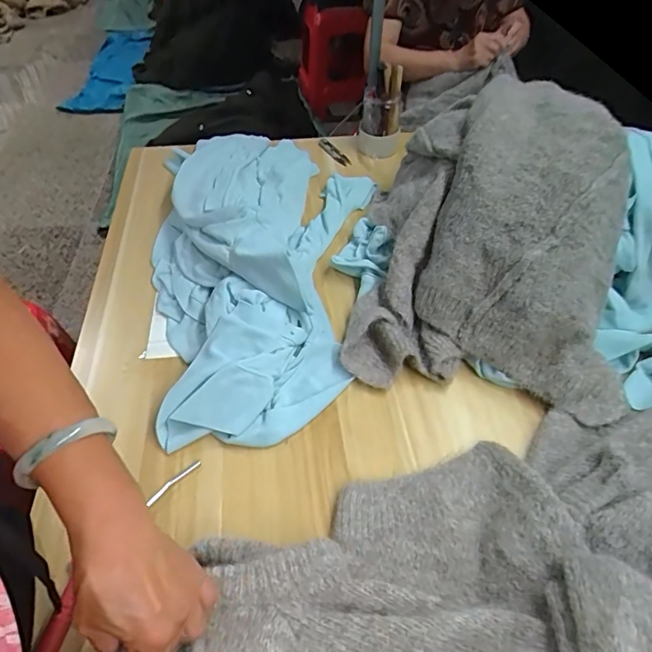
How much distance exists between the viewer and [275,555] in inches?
16.41

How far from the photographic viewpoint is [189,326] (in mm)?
660

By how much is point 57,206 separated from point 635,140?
216.8 cm

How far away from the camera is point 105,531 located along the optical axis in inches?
12.87

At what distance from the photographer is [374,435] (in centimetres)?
56.1

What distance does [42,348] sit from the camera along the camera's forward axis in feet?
1.119

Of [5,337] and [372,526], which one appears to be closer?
[5,337]

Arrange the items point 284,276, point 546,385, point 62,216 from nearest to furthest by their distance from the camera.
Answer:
point 546,385, point 284,276, point 62,216

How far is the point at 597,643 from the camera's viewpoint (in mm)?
319

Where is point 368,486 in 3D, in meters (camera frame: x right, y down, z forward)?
(0.045, 0.171, 0.508)

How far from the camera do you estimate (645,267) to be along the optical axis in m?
0.652

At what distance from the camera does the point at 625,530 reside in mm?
422

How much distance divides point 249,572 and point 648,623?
296 mm

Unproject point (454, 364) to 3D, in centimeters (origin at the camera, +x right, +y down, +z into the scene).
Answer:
(16.4, 4.9, 61.0)

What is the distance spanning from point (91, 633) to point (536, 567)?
0.357 meters

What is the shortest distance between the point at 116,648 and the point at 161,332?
40.1 cm

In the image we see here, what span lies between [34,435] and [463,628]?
1.143ft

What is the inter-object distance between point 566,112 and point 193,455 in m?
0.626

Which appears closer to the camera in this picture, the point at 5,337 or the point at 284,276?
the point at 5,337

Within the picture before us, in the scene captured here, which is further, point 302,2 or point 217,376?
point 302,2

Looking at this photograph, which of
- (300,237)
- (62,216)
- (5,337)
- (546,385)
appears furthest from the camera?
(62,216)

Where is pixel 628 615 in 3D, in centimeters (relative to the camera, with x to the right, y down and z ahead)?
(20.9, 20.0, 33.0)

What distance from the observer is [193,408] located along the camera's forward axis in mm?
551
